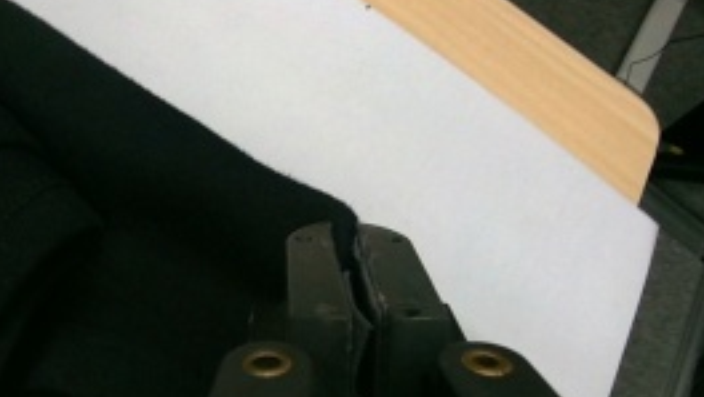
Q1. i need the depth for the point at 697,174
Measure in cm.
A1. 114.0 centimeters, roughly.

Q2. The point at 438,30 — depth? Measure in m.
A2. Estimated at 0.358 meters.

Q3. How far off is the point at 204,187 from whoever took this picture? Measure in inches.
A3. It's 7.4 inches away.

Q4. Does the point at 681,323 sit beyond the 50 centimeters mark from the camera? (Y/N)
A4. Y.

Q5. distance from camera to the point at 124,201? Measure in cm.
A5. Estimated at 19.3 centimeters.

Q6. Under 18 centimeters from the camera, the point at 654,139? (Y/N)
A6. N.

